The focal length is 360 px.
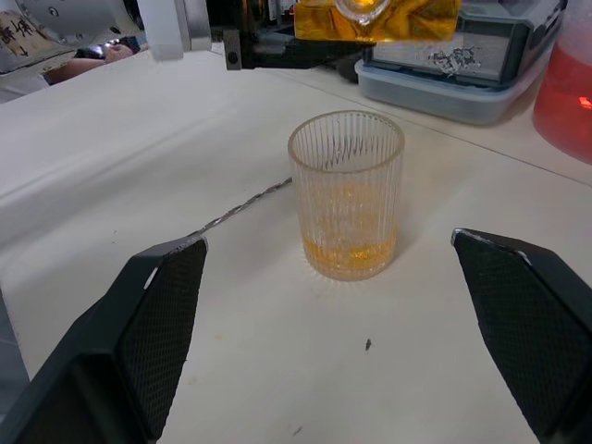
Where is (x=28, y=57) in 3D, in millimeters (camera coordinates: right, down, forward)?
(-169, -100, 224)

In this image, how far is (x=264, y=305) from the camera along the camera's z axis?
0.802 feet

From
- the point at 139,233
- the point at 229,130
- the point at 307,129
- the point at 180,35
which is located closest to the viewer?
the point at 180,35

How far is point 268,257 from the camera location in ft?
0.90

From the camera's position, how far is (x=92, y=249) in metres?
0.30

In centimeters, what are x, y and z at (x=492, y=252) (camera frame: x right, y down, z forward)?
(4.6, 0.8, 8.5)

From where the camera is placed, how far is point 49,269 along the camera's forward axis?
28.6 centimetres

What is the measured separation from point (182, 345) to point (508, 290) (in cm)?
7.4

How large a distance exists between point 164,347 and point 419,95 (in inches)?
14.76

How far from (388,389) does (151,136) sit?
0.37 meters

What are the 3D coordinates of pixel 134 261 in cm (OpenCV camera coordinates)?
(-3.4, 0.9, 7.5)

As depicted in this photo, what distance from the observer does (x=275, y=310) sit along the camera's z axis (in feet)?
0.79

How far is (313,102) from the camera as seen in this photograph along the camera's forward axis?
0.45 m

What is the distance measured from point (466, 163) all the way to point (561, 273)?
0.934 feet

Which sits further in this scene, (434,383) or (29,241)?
(29,241)

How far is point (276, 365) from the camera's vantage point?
8.34 inches

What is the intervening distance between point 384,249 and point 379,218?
3.2cm

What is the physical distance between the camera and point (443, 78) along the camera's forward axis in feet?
1.22

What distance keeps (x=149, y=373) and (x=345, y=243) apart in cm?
16.8

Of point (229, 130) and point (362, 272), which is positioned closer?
point (362, 272)

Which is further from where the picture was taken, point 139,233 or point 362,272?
point 139,233

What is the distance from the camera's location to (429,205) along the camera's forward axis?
0.29 m

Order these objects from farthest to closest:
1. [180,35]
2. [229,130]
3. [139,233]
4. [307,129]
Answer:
[229,130]
[139,233]
[307,129]
[180,35]
